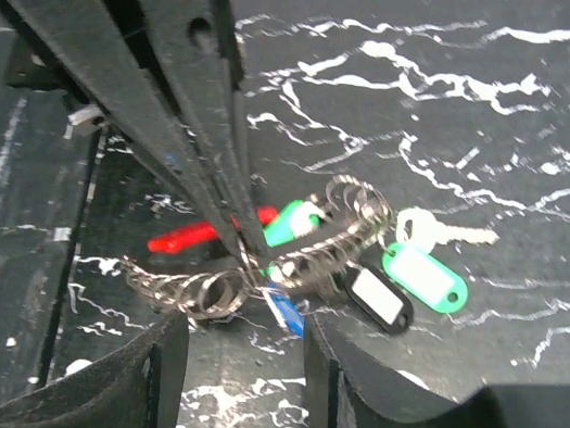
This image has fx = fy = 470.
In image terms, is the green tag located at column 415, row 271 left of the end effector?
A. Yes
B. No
B
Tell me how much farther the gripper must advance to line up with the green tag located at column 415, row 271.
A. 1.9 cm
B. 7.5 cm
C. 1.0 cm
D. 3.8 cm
B
